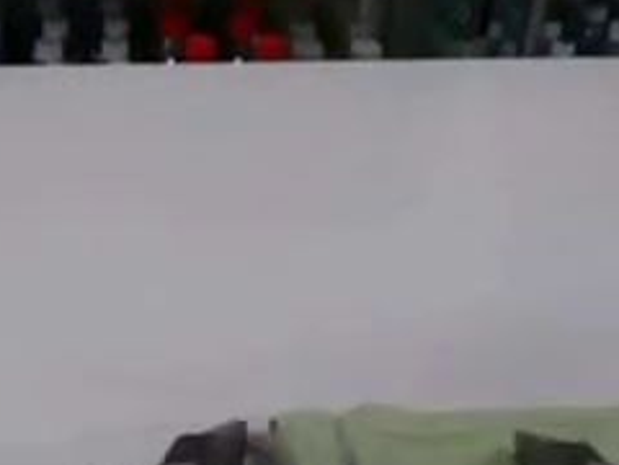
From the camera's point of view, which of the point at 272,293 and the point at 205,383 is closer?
the point at 205,383

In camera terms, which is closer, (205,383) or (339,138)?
(205,383)

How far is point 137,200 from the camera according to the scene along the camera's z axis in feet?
1.065

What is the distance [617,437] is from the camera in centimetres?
24.3

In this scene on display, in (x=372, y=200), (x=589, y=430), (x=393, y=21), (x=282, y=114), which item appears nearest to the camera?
(x=589, y=430)

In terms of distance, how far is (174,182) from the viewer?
1.105 ft

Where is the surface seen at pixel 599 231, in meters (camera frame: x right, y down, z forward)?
(0.115, 0.000, 0.333)

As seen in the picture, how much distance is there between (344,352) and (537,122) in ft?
0.637

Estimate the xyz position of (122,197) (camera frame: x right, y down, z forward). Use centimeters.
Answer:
(-7.1, -1.3, 32.5)

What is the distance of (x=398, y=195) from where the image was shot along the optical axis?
0.344m

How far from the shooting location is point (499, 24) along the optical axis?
0.892m

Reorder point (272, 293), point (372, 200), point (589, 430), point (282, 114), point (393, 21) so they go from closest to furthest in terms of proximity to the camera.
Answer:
point (589, 430)
point (272, 293)
point (372, 200)
point (282, 114)
point (393, 21)

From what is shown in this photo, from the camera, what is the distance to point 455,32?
91.1 cm

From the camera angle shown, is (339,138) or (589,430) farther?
(339,138)

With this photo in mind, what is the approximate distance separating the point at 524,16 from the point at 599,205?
22.19 inches

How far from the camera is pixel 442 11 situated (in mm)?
931

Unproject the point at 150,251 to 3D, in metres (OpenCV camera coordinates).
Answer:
(-0.055, 0.007, 0.300)

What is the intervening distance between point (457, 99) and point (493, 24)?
20.14 inches

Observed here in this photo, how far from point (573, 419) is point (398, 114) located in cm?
19.0

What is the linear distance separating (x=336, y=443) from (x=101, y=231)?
0.407 ft

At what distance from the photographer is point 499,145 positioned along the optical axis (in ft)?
1.259

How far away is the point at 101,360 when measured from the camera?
25.4cm

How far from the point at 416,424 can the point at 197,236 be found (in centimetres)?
11.3
